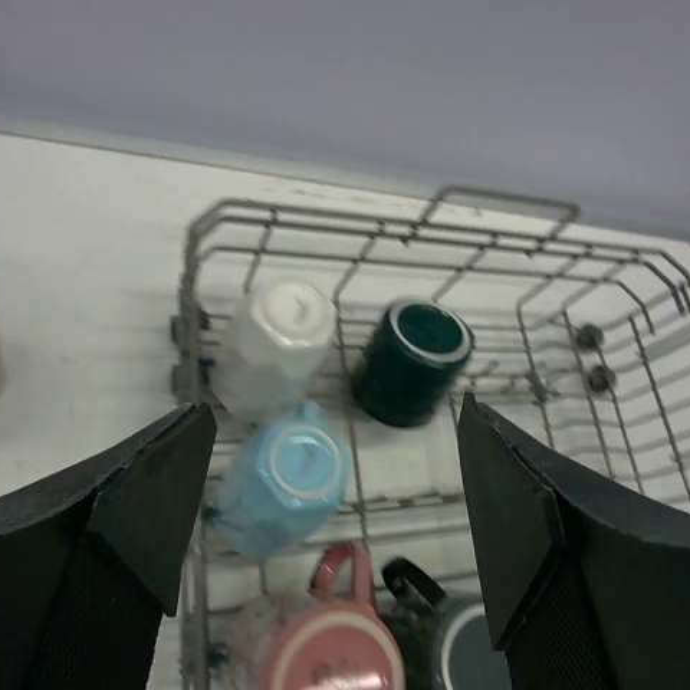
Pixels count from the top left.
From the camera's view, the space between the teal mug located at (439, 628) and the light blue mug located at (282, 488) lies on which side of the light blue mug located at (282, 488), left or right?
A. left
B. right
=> B.
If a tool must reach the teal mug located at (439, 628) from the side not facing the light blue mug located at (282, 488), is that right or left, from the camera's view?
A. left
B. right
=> B.
